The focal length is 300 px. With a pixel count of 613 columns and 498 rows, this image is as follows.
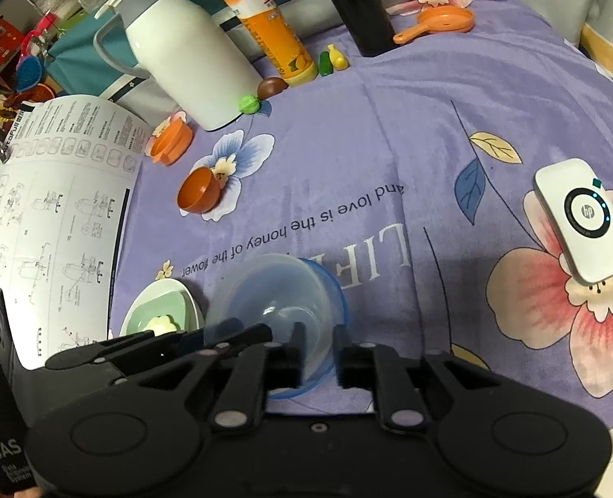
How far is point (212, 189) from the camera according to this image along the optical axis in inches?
14.23

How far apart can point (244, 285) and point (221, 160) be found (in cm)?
30.9

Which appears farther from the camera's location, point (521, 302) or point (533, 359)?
point (521, 302)

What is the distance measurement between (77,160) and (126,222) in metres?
0.20

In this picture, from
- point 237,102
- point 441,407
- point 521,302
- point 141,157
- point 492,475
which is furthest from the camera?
point 141,157

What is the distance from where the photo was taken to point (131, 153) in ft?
1.92

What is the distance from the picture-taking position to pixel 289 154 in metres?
0.35

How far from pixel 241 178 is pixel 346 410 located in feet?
1.00

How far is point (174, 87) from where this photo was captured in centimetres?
40.4

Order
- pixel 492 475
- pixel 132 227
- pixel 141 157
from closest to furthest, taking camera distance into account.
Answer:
pixel 492 475 → pixel 132 227 → pixel 141 157

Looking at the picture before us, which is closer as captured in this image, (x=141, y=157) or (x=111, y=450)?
(x=111, y=450)

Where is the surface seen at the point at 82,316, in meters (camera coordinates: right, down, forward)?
(-0.422, 0.122, 0.437)

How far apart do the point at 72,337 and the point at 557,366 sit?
2.205 ft

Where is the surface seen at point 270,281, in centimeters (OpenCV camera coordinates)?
(-2.1, 1.9, 17.4)

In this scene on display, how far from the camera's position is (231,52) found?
1.322 feet

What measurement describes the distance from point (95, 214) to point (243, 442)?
0.62m

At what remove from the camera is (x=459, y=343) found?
181 millimetres

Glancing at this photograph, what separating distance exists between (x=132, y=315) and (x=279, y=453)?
1.296 ft

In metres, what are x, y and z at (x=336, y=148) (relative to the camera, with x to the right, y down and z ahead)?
(0.033, -0.112, 0.320)

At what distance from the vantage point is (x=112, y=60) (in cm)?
31.3

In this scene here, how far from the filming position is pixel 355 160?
0.30m

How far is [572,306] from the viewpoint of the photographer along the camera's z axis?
0.14m

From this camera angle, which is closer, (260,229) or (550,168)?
(550,168)
